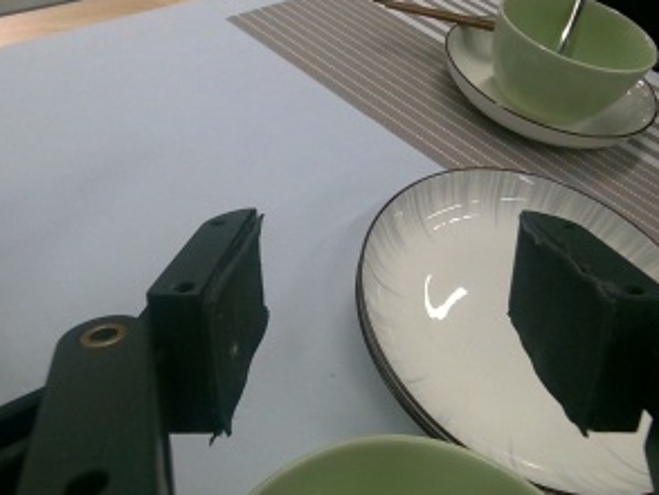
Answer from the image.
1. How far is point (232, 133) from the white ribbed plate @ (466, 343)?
around 20.9 centimeters
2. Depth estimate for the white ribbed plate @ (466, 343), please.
around 23.9 centimeters
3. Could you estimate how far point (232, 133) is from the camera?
around 33.9 centimeters
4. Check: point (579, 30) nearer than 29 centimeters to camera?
no
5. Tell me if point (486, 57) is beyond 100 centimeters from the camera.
no
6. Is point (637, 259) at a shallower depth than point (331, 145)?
yes
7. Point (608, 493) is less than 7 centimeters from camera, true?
no
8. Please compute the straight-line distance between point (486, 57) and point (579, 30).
around 7.7 centimeters
